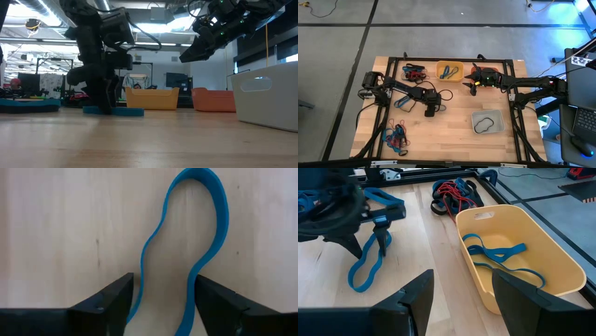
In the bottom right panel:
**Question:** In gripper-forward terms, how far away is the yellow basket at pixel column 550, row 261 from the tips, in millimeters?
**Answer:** 140 mm.

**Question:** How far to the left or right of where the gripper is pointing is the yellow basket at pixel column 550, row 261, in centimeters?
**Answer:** Right: 16.7 cm.

